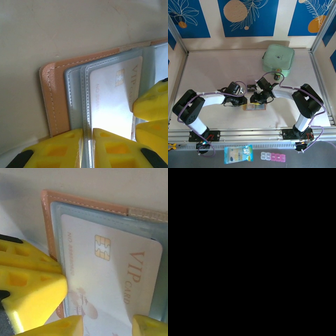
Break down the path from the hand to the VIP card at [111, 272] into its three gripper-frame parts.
right by 0.001 metres / up by 0.024 metres / forward by 0.012 metres
